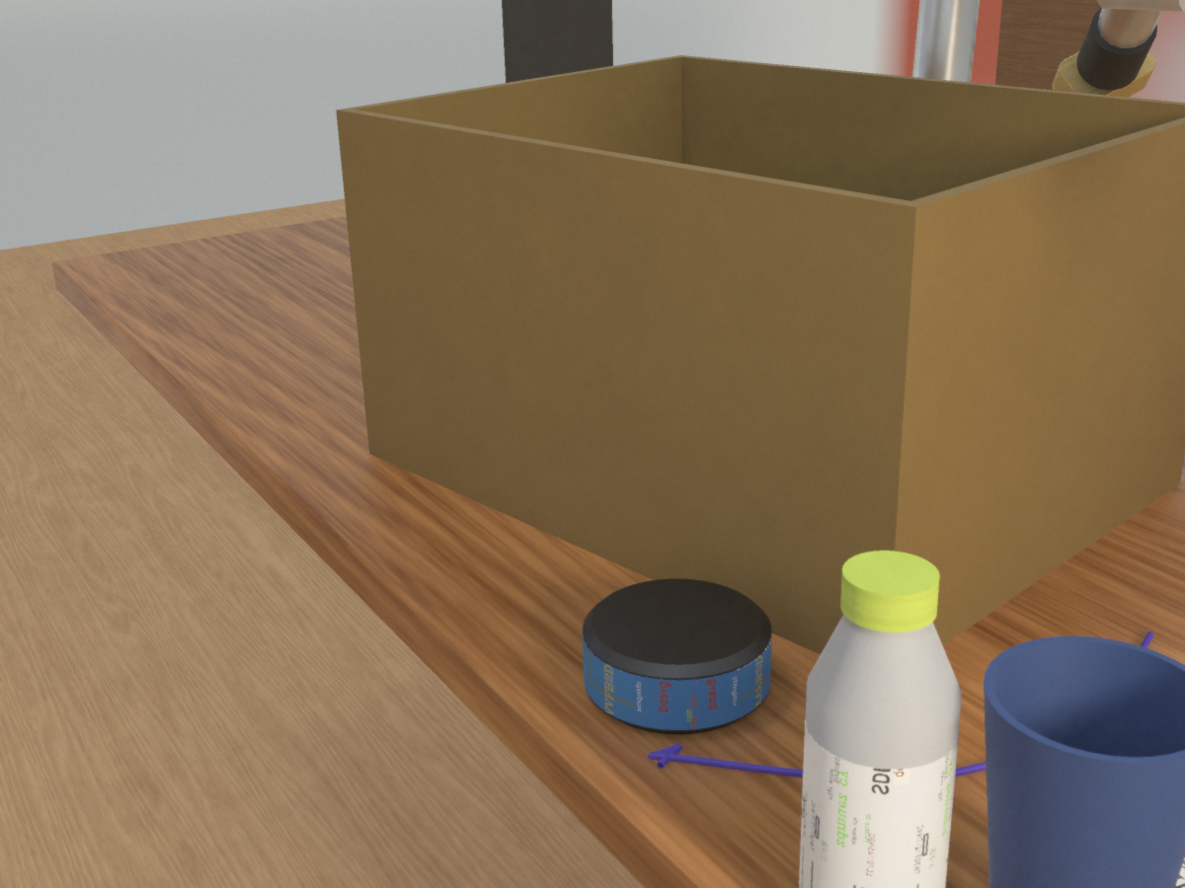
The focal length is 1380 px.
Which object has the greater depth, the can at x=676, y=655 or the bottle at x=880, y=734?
The can
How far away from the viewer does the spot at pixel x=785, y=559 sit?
653 millimetres
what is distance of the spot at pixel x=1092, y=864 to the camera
417 millimetres
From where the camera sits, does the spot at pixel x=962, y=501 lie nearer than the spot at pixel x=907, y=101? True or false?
True
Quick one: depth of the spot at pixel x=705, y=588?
646 millimetres
